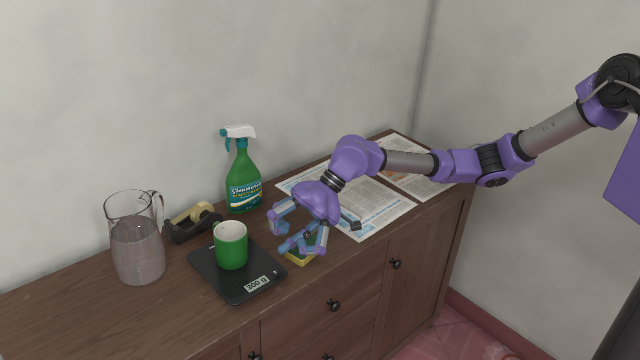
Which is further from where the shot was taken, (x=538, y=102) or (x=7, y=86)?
(x=538, y=102)

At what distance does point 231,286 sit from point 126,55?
0.572m

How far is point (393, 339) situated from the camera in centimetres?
179.5

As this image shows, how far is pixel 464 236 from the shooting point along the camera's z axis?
6.506 feet

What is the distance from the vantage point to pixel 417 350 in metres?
1.972

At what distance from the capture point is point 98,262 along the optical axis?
1.189 m

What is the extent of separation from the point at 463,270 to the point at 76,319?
153.0 centimetres

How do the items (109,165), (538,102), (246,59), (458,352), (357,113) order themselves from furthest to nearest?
(458,352), (357,113), (538,102), (246,59), (109,165)

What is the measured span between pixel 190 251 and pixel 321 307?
37.8 centimetres

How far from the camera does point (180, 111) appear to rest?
3.972ft

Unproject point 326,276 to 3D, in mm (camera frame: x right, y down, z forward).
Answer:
(16, 244, 1209)

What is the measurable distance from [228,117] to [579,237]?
121.7 centimetres

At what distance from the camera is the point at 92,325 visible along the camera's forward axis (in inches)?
40.62

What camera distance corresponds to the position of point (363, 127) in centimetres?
177.1

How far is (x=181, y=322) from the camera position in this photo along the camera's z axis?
3.446 ft

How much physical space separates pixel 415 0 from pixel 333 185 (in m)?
0.891

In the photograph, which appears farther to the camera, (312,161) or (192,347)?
(312,161)

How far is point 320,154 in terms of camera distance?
1.671 meters

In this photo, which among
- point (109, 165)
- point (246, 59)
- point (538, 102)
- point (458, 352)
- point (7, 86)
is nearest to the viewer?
point (7, 86)

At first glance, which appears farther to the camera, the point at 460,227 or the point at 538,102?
the point at 460,227

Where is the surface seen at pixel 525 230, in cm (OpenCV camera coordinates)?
(75.4, 18.5, 175.6)

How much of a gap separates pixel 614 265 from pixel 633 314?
2.120 ft

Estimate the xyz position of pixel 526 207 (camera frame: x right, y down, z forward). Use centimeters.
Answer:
(74.2, 9.9, 172.0)
